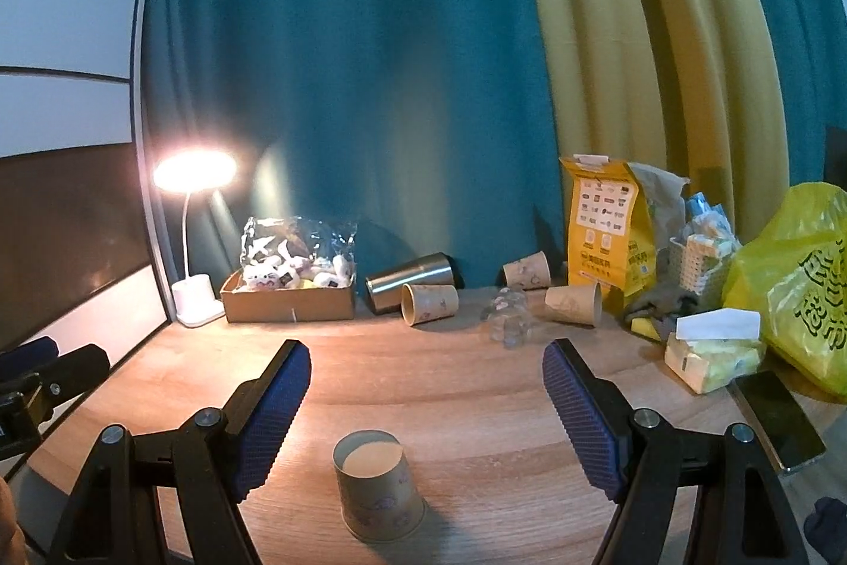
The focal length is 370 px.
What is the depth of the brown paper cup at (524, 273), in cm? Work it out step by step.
Actual size ≈ 8.7 cm
Edges: (506, 278), (549, 268)
Apparent size = √((549 − 506)² + (278 − 268)²) = 44 px
Depth = focal length × actual size ÷ apparent size = 370 × 8.7 ÷ 44 = 73.2 cm
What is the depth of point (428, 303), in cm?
59.4
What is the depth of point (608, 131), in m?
0.655
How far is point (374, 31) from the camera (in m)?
0.604
